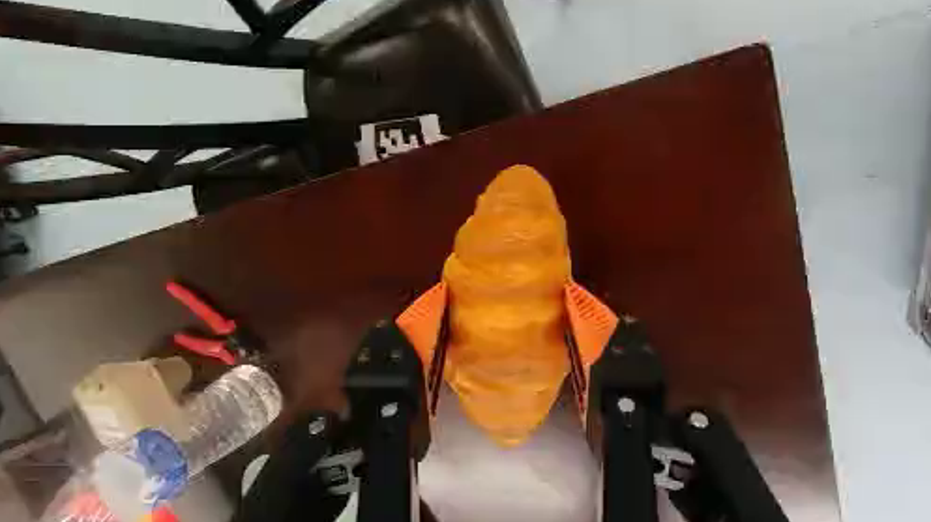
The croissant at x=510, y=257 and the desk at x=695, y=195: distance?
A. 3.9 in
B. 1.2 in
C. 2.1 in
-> A. 3.9 in
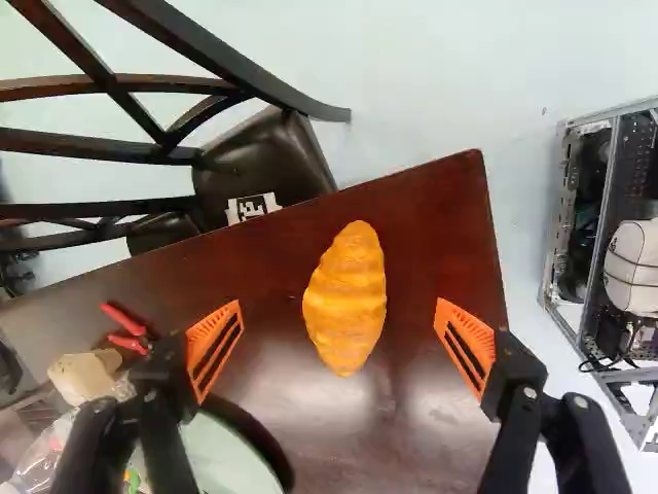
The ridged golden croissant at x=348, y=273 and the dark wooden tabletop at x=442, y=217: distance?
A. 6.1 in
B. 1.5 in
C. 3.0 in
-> C. 3.0 in
